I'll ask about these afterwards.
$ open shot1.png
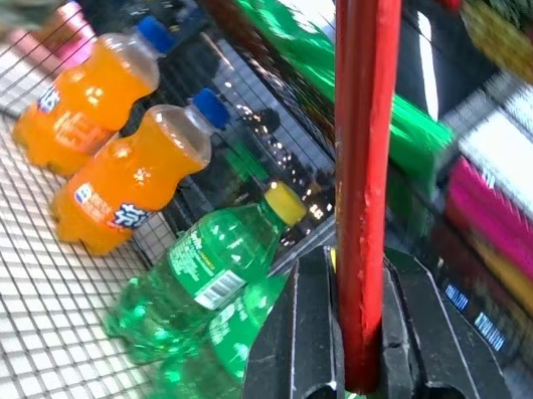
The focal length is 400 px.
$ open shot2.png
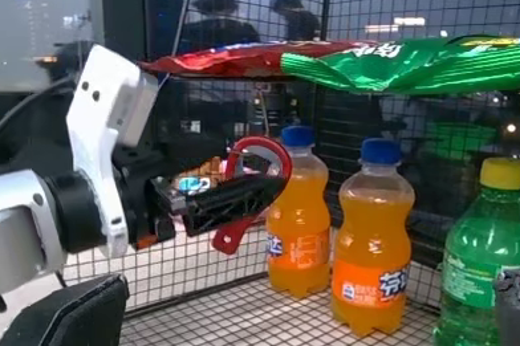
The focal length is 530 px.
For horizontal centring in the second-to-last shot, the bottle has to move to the right.
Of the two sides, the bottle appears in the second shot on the right.
